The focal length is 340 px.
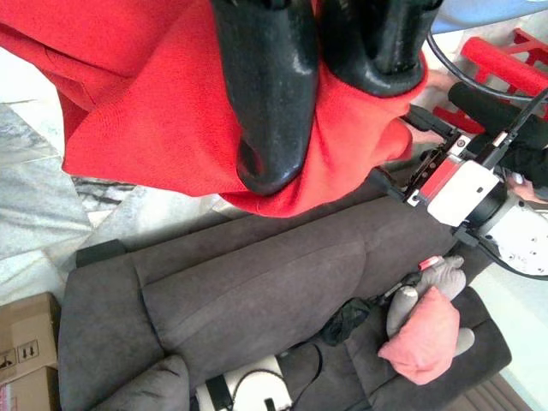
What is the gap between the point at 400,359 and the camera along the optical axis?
131.1cm

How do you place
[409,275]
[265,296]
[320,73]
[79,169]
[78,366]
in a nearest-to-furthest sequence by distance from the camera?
1. [320,73]
2. [79,169]
3. [78,366]
4. [265,296]
5. [409,275]

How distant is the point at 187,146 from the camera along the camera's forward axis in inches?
4.07

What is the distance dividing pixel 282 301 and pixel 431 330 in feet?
2.271

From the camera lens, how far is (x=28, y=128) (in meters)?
0.725

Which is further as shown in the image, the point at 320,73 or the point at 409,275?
the point at 409,275

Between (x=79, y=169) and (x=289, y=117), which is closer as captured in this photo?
(x=289, y=117)

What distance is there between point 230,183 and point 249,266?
2.921 feet

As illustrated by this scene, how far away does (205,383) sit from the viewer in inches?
41.38

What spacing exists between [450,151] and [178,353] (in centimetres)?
82.8

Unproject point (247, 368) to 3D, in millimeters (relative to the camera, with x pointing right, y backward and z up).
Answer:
(-96, -1103, -536)

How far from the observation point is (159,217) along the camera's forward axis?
106.9 cm

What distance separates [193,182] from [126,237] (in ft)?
3.446

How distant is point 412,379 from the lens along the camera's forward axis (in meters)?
1.330

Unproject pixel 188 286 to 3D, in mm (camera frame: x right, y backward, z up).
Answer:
(-240, -917, -221)

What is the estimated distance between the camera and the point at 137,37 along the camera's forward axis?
0.342 feet

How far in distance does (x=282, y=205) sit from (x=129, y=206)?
3.277ft

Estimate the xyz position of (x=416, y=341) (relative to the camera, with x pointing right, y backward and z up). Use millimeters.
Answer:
(536, -1287, -521)

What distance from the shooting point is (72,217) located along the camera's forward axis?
917mm

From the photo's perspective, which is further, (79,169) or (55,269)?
(55,269)

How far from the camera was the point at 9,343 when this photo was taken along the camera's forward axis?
928mm

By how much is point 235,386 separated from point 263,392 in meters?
0.092

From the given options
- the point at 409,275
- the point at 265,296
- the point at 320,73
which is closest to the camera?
the point at 320,73
